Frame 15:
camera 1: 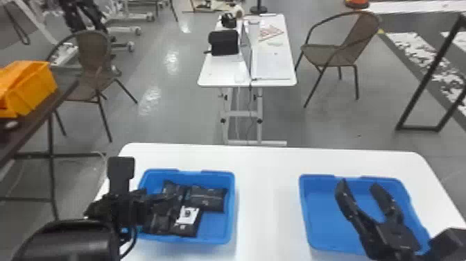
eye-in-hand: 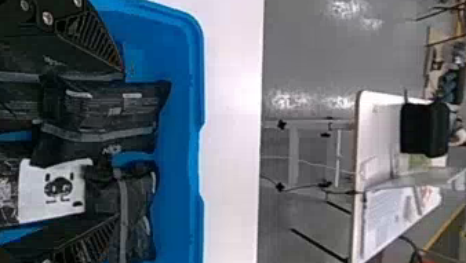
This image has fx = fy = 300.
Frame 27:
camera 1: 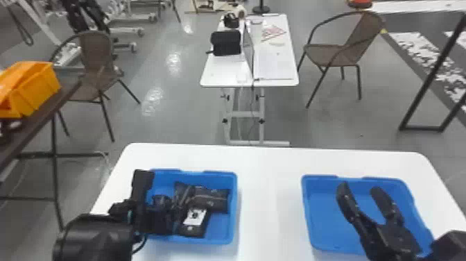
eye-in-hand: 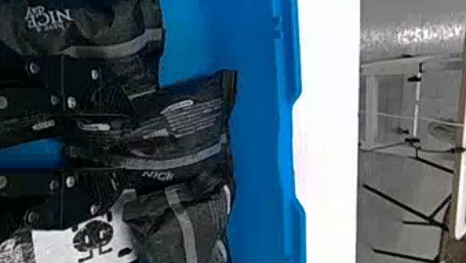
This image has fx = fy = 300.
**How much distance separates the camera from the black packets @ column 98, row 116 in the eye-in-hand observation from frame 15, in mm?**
Close to 284 millimeters.

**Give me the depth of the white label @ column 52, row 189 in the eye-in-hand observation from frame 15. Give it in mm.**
That's 284 millimeters.

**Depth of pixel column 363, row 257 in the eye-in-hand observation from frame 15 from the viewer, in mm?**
The camera is 1013 millimeters from pixel column 363, row 257 in the eye-in-hand observation from frame 15.

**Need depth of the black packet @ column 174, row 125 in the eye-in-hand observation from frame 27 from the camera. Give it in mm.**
206 millimeters, roughly.

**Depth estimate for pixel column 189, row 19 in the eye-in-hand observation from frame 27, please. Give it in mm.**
Estimated at 233 millimeters.

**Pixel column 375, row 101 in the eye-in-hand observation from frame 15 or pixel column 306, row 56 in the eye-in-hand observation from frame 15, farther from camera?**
Pixel column 306, row 56 in the eye-in-hand observation from frame 15 is deeper.

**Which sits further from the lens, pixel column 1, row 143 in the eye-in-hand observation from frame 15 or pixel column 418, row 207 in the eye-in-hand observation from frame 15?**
Pixel column 418, row 207 in the eye-in-hand observation from frame 15 is the more distant one.

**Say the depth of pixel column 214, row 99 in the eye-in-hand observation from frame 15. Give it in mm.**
It's roughly 442 millimeters from the lens.

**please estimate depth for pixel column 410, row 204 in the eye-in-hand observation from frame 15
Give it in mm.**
Its depth is about 1347 millimeters.

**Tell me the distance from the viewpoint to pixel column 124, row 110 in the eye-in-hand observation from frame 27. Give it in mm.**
It's 173 millimeters away.

